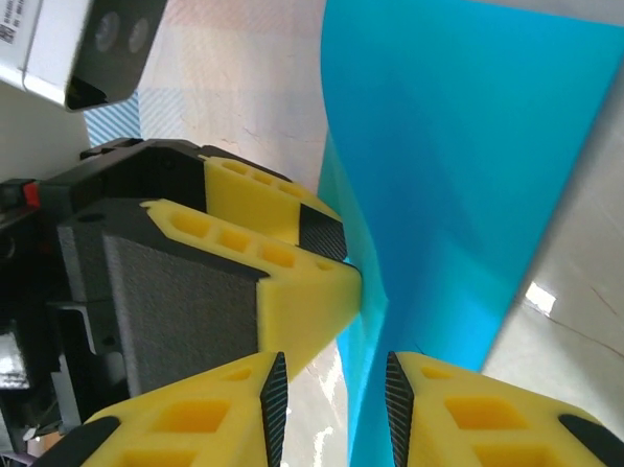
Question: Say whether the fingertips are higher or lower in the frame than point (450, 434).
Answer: Higher.

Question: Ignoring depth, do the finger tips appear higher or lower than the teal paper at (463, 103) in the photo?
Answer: Lower.

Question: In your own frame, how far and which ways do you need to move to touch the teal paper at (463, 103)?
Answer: 0.032 m right, 0.052 m up and 0.039 m forward.

